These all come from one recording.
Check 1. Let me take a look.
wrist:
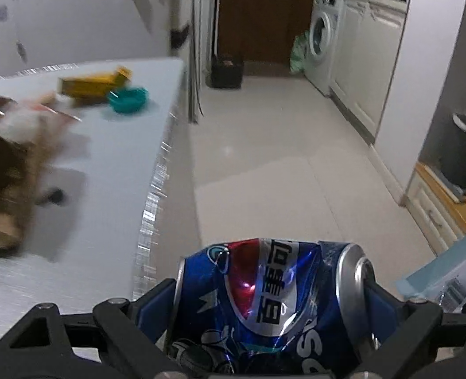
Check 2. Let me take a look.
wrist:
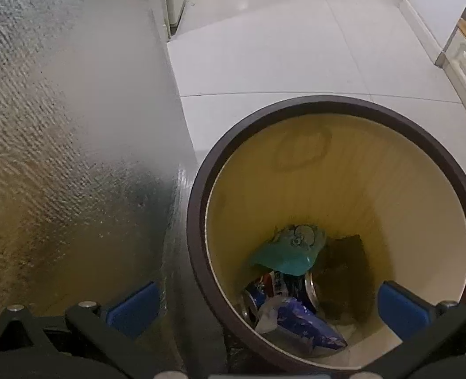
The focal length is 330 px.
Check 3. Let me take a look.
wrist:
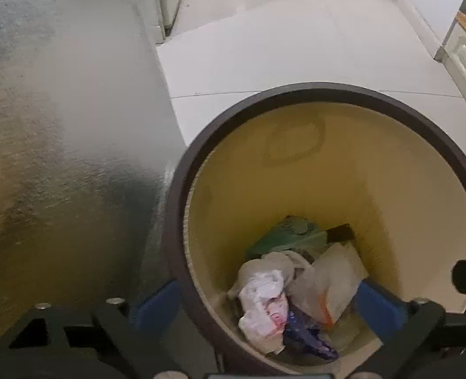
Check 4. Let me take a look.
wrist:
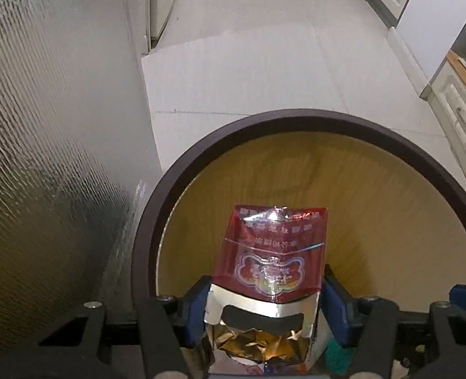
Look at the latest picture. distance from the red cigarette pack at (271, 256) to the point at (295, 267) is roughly 1.2 cm
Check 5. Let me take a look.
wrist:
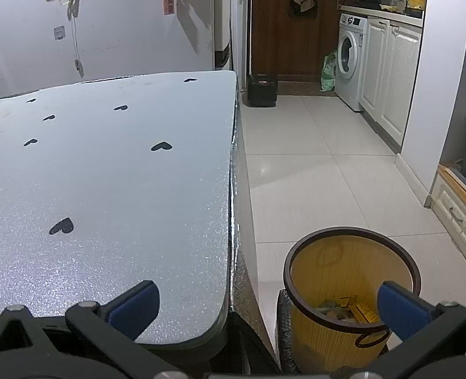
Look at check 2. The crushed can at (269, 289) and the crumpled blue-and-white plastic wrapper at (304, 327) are 9.1 cm apart.
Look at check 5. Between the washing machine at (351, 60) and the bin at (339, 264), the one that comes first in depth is the bin.
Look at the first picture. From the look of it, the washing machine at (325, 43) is 241.3 cm from the camera.
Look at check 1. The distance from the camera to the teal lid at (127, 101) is 38.6 cm.
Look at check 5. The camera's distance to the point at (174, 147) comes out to 42.2 cm.
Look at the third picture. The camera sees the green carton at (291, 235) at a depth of 40.6 cm.
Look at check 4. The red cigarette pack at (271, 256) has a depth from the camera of 14.5 cm.
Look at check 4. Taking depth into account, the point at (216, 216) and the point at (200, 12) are 132.2 cm apart.
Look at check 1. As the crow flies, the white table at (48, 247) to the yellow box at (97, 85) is 26.5 cm.
